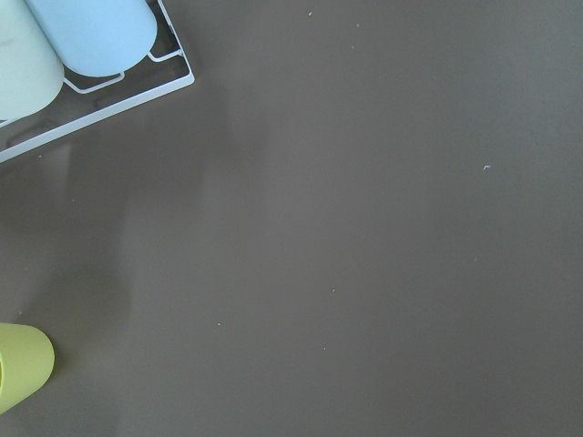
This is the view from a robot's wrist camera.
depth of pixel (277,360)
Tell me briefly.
35.1 cm.
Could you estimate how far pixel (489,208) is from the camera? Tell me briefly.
The depth is 37.5 cm.
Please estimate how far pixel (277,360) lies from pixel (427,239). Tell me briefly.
Around 16.5 cm.
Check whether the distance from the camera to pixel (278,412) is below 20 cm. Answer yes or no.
no
